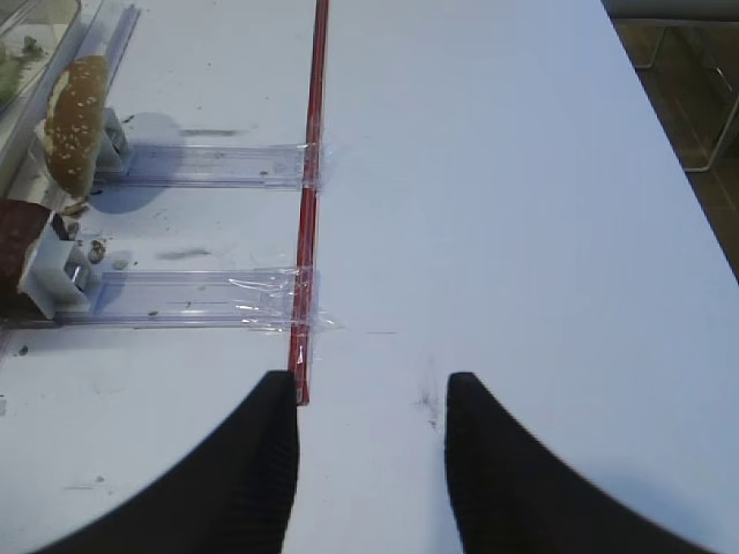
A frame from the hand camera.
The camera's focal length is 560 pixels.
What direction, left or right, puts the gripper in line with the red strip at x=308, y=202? Left
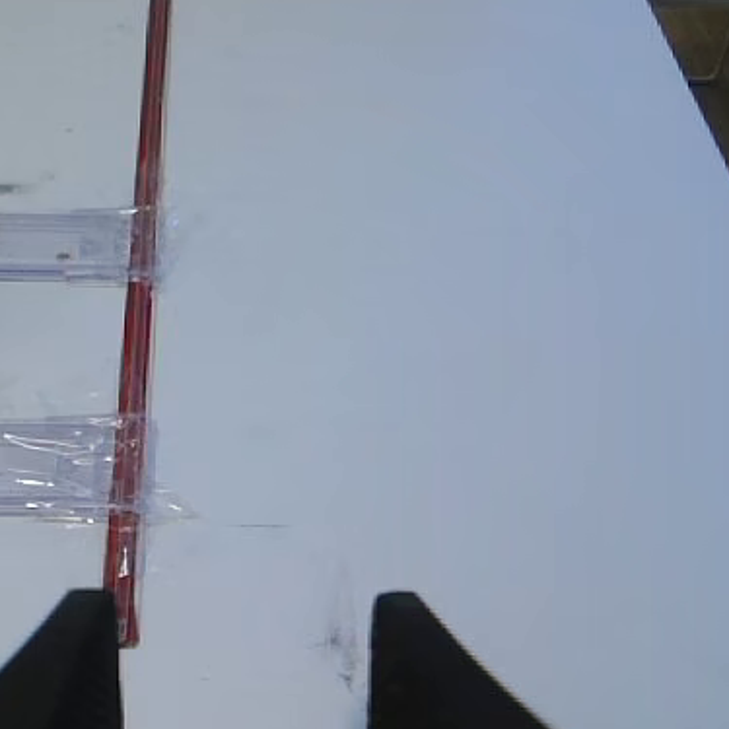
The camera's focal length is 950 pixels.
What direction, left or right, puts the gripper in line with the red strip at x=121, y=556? Left
